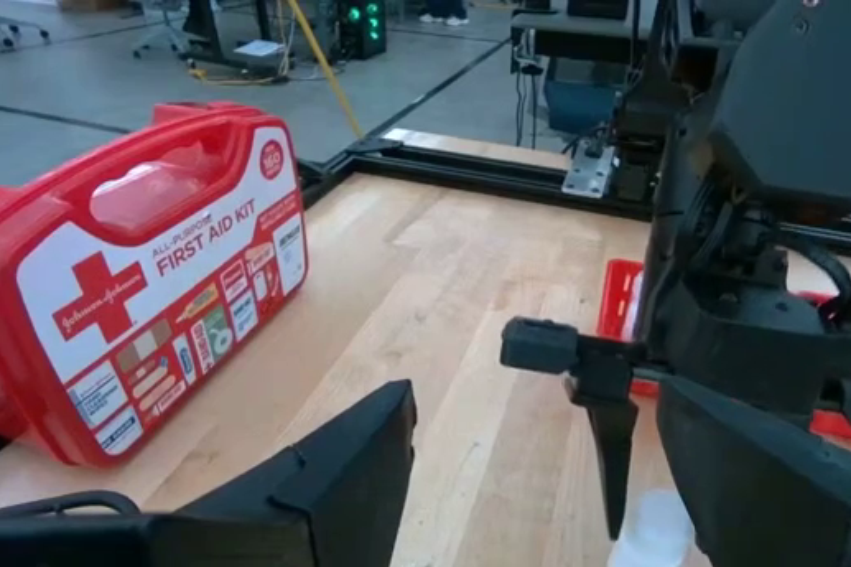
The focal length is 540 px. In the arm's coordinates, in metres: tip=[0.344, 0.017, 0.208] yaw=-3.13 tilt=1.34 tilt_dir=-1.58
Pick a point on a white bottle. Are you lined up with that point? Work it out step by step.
White bottle: pixel (651, 549)
Spot straight below the gripper: below the image
Error right in the image ≈ 0.084 m
Error up in the image ≈ 0.073 m
Image right, in the arm's axes = (cos(yaw), sin(yaw)) = (cos(-3.13), sin(-3.13)) = (-1.000, -0.012)
Image up, in the arm's axes = (-sin(yaw), cos(yaw)) = (0.012, -1.000)
Move = error right × image right + error up × image up = 0.084 × (-1.000, -0.012) + 0.073 × (0.012, -1.000) = (-0.083, -0.074) m
New position = tip + move = (0.344, 0.017) + (-0.083, -0.074) = (0.261, -0.057) m
Distance to move = √((-0.083)² + (-0.074)²) = 0.111 m
Lined up (within 0.02 m)? 0.111 ≥ 0.02, so no
